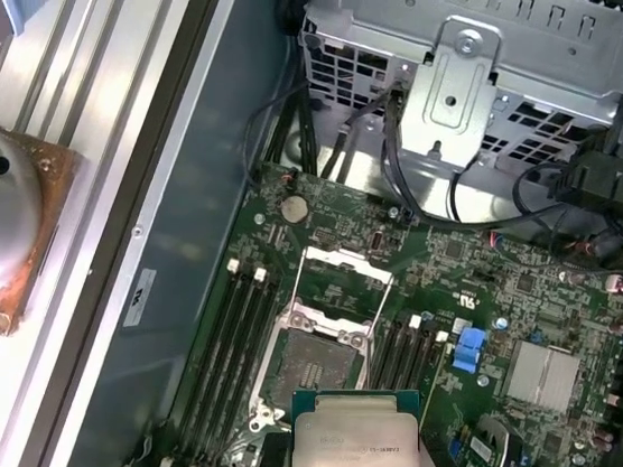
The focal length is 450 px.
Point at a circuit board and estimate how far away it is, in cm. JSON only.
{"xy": [452, 282], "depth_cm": 33.1}
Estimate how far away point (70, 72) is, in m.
0.369
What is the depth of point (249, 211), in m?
0.337
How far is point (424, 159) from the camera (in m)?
0.262
